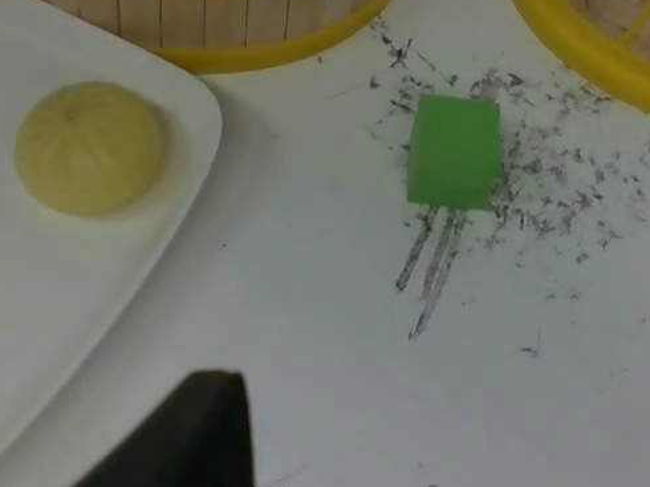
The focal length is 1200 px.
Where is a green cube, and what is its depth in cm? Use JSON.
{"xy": [451, 150], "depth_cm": 49.8}
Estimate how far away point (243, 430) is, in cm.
11.4
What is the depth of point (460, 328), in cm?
48.4
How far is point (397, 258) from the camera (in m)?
0.500
